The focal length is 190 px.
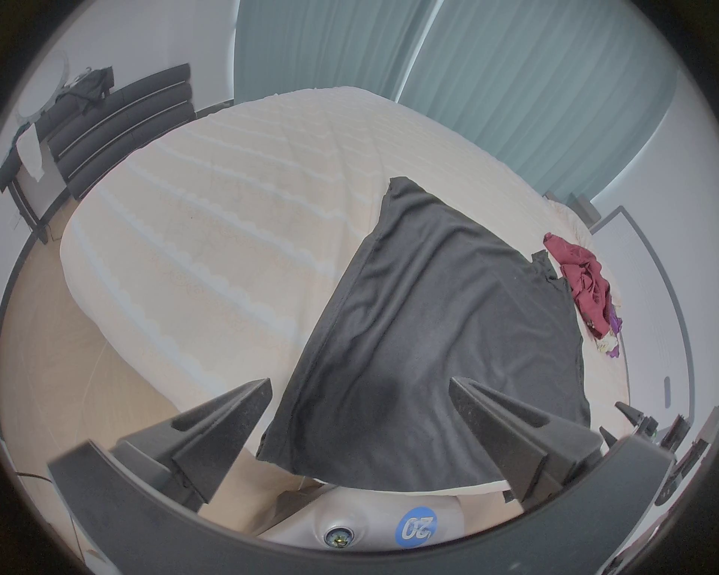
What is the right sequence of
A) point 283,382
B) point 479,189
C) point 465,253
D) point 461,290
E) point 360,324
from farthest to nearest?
1. point 479,189
2. point 465,253
3. point 461,290
4. point 360,324
5. point 283,382

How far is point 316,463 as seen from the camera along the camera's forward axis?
0.393 feet

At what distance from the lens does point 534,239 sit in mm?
461

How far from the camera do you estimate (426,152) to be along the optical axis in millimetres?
486

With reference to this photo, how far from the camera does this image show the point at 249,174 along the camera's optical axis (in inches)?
9.82

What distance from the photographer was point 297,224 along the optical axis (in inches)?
8.92

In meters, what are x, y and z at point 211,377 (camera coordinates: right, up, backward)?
(-0.124, -0.077, -0.130)

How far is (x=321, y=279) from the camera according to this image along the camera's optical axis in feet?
0.66

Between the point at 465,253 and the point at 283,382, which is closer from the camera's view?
the point at 283,382

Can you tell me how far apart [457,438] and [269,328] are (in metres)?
0.22

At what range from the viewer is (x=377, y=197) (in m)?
0.29

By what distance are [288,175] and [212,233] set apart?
15.0 cm

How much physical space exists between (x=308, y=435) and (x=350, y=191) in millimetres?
309

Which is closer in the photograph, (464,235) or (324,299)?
(324,299)

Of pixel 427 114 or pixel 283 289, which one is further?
pixel 427 114

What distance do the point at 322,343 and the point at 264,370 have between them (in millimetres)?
55

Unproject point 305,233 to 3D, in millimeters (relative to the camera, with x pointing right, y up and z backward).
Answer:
(-63, 64, -223)

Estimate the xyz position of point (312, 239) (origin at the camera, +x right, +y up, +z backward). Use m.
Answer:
(-0.053, 0.055, -0.221)

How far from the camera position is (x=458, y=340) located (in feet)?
0.68

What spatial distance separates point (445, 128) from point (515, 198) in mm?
591

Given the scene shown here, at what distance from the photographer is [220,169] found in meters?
0.24

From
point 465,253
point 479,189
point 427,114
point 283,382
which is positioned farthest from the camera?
point 427,114

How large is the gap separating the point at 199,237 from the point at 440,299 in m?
0.29
